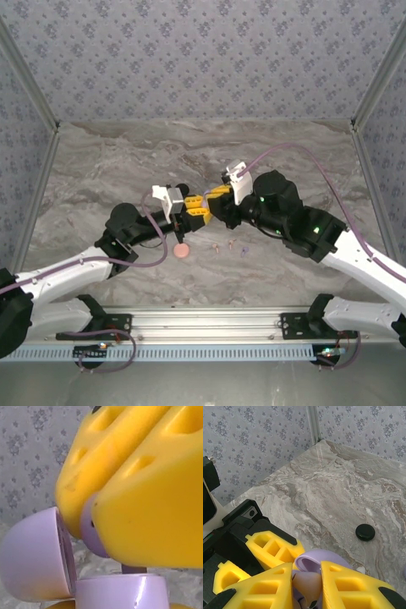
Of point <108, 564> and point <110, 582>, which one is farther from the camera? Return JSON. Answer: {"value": "point <108, 564>"}
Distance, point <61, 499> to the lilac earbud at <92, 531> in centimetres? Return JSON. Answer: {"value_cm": 1.1}
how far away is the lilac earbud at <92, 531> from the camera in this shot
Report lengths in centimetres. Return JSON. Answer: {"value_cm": 7.3}
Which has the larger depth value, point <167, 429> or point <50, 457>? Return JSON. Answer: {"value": "point <50, 457>"}
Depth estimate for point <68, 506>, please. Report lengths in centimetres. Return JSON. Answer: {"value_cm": 7.8}
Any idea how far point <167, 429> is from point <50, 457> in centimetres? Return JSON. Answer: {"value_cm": 75.3}
